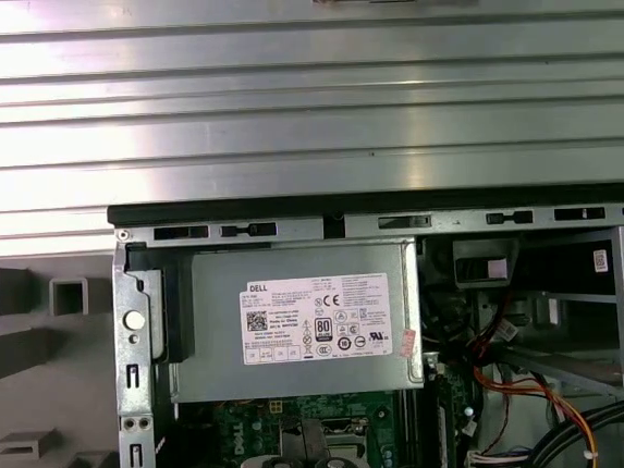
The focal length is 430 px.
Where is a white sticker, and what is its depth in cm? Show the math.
Position in the image: (310, 318)
Endpoints: (242, 323), (388, 313)
Size in the image = sqrt((388 - 242)^2 + (323 - 313)^2) = 146 px
Physical size ≈ 7.6 cm
Distance = focal length * physical size / size in the image = 430 * 7.6 / 146 = 22.4 cm
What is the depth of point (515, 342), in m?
0.35
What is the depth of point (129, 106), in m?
0.38
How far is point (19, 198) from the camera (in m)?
0.38
